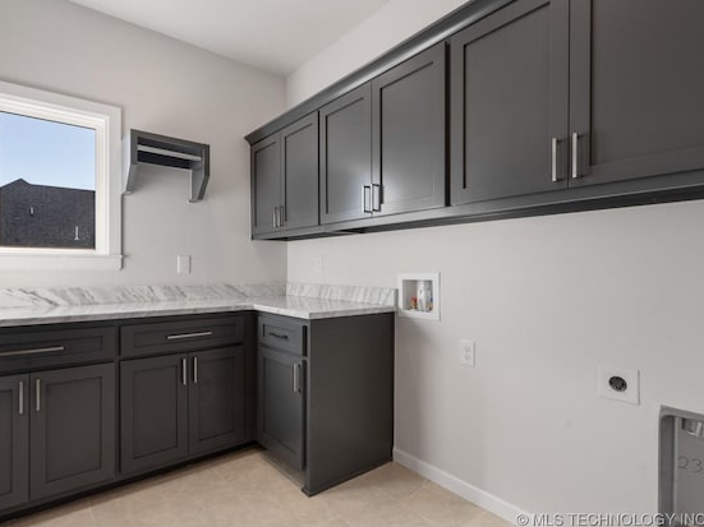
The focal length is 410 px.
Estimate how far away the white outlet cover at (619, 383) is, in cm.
152.9
